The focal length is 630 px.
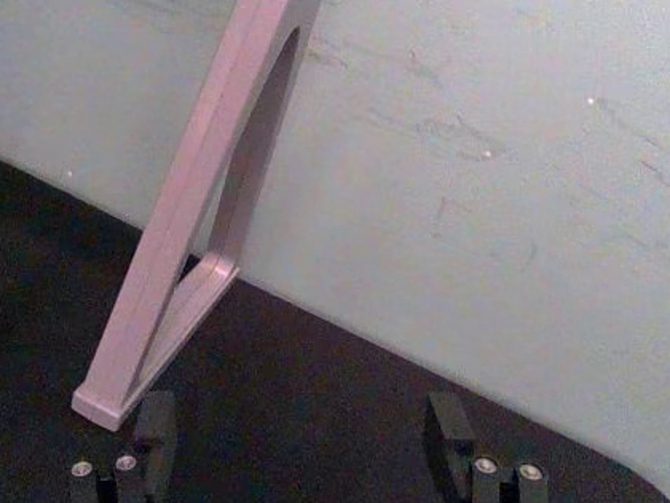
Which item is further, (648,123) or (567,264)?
(567,264)

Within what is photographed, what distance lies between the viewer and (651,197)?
381mm

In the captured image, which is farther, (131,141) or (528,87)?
(131,141)

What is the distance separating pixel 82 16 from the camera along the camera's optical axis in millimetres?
400

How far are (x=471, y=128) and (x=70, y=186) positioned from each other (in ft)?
0.946

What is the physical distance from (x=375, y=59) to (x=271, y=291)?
177 mm

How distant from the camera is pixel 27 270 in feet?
1.175

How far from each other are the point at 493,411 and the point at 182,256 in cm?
26.1

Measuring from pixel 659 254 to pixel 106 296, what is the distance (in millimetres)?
332

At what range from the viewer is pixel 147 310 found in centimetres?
27.8

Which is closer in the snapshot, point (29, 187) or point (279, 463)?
point (279, 463)

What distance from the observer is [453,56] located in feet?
1.209

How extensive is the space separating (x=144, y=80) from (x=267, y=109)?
0.125m

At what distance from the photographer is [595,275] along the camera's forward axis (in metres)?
0.405

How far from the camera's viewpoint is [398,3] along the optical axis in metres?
0.361

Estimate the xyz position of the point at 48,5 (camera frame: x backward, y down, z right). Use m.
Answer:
(-0.401, -0.168, -0.195)

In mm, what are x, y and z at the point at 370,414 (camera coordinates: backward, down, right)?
(-381, 96, 20)

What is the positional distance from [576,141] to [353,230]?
5.72 inches

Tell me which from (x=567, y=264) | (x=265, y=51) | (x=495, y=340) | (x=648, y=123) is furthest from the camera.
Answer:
(x=495, y=340)

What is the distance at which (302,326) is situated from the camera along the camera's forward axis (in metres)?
0.428

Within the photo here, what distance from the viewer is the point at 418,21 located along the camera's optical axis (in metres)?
0.364

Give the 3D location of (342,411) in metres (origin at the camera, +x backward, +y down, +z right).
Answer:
(-0.373, 0.092, 0.003)

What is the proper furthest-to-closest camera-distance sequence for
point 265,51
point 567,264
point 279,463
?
point 567,264, point 279,463, point 265,51
